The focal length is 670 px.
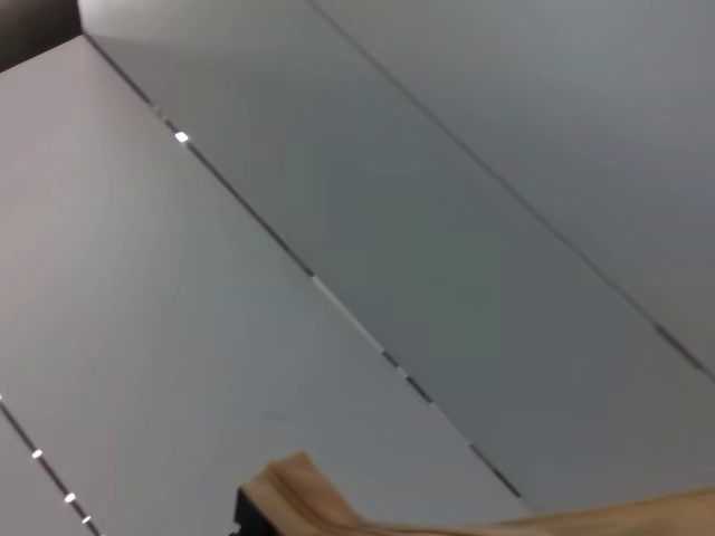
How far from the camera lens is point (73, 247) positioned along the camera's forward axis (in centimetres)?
95.4

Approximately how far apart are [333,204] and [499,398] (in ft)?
1.040

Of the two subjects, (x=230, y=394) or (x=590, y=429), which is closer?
(x=590, y=429)

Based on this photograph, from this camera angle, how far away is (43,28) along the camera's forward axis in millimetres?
3022

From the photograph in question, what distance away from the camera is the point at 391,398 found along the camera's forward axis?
0.927 meters

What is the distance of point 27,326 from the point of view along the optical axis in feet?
2.915

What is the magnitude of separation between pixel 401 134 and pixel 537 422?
14.66 inches

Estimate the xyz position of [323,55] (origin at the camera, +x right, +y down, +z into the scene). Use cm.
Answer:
(-4.4, -22.6, 71.6)

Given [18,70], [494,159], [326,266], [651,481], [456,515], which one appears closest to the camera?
[494,159]

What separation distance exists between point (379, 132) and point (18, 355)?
0.543m

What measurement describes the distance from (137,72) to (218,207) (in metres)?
0.262

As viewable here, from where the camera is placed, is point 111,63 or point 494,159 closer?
point 494,159

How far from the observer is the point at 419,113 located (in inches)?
25.97

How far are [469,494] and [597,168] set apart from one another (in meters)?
0.514

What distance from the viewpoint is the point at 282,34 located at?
74.7cm

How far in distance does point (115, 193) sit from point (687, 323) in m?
0.792

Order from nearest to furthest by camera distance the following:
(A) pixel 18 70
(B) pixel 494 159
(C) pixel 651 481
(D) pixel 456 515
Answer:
(B) pixel 494 159 → (C) pixel 651 481 → (D) pixel 456 515 → (A) pixel 18 70

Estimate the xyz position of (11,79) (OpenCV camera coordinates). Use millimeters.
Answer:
(-552, -296, 1068)

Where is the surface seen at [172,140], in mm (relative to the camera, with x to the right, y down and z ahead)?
(-302, -203, 1069)

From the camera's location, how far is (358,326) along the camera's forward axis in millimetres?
968

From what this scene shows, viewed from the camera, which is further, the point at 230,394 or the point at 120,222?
the point at 120,222

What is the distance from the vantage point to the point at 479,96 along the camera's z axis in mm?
587

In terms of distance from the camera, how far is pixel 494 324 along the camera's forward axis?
2.484ft
